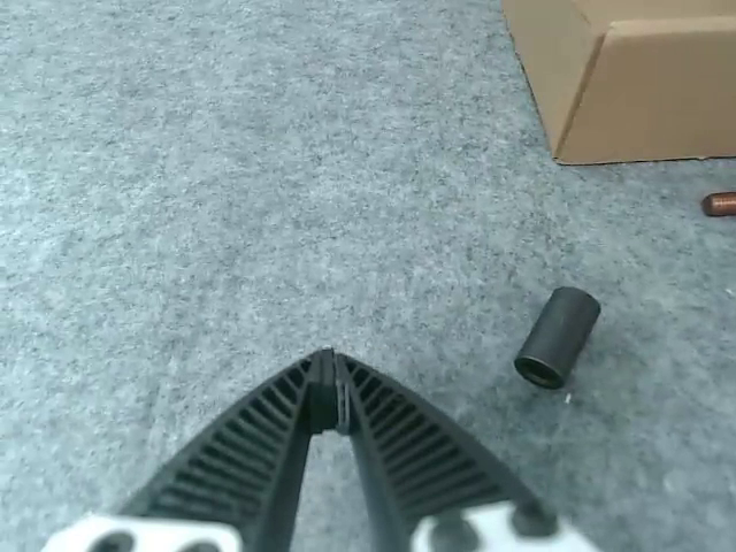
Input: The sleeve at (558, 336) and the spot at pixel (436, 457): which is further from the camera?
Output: the sleeve at (558, 336)
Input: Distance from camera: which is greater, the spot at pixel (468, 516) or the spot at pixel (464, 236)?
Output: the spot at pixel (464, 236)
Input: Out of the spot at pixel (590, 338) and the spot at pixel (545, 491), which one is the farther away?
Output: the spot at pixel (590, 338)
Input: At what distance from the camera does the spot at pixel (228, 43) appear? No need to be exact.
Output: 0.29 m
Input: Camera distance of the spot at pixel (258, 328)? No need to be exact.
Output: 0.20 m
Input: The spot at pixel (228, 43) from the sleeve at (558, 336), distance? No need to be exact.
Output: 0.24 m
